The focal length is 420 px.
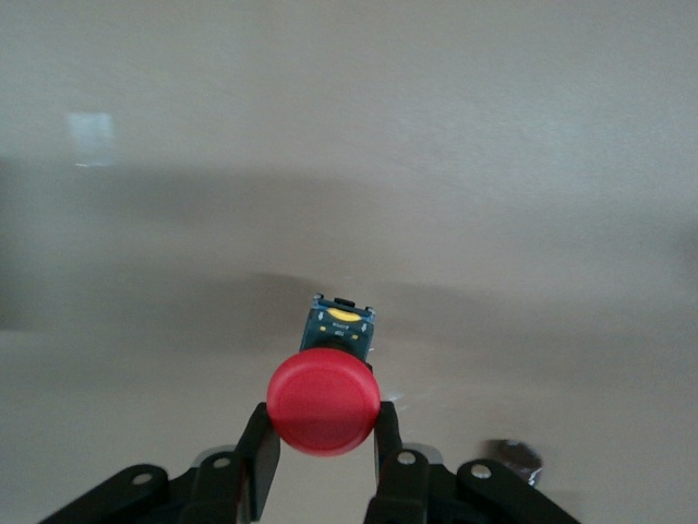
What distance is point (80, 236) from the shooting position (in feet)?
0.852

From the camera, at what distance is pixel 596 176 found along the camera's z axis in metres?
0.250

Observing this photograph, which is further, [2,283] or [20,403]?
[20,403]

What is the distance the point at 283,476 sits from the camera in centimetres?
30.2

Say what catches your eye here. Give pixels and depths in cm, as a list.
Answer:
- red button (324, 400): 14.2 cm

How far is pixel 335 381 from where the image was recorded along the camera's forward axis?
0.463 feet

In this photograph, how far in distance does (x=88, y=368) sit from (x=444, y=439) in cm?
24.7

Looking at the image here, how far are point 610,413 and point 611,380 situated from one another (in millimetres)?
25

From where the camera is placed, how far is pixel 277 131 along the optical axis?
24.4 centimetres

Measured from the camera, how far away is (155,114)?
24.2cm

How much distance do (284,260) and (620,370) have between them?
0.767 feet

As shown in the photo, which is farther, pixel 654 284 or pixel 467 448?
pixel 467 448

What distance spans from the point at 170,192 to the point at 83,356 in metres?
0.128

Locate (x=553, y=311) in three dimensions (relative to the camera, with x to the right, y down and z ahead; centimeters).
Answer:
(12.9, 2.9, 27.0)

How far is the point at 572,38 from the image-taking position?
0.759ft

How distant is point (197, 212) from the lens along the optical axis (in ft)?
0.840

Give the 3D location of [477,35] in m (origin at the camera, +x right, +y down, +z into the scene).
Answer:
(0.069, -0.128, 0.231)

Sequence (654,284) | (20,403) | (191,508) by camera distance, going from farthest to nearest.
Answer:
(20,403), (654,284), (191,508)
